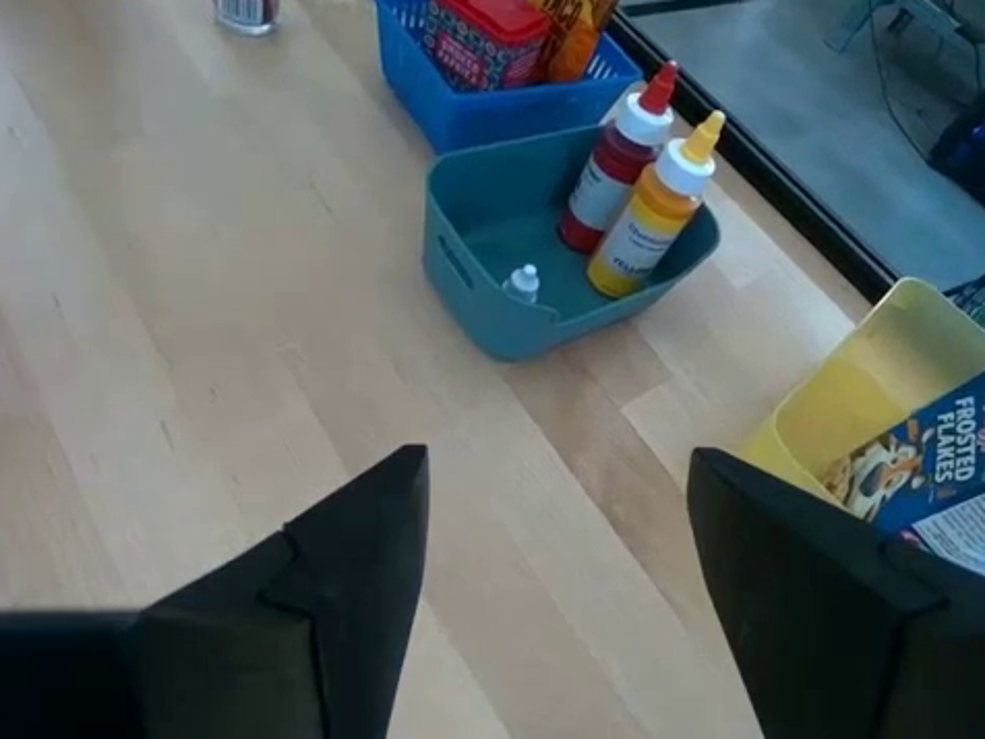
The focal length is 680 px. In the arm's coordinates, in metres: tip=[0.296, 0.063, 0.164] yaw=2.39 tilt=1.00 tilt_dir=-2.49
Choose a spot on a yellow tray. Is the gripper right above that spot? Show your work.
Yellow tray: at (818, 419)
Where the gripper would land: (411, 683)
Gap right in the image ≈ 0.230 m
Gap up in the image ≈ 0.155 m
Image right, in the arm's axes = (cos(yaw), sin(yaw)) = (cos(2.39), sin(2.39)) = (-0.731, 0.683)
Image up, in the arm's axes = (-sin(yaw), cos(yaw)) = (-0.683, -0.731)
Move = gap right × image right + gap up × image up = 0.230 × (-0.731, 0.683) + 0.155 × (-0.683, -0.731) = (-0.274, 0.044) m
Goal = tip + move = (0.296, 0.063) + (-0.274, 0.044) = (0.022, 0.107) m
Length of the move = √((-0.274)² + 0.044²) = 0.278 m
Lined up (within 0.02 m)? 0.278 ≥ 0.02, so no
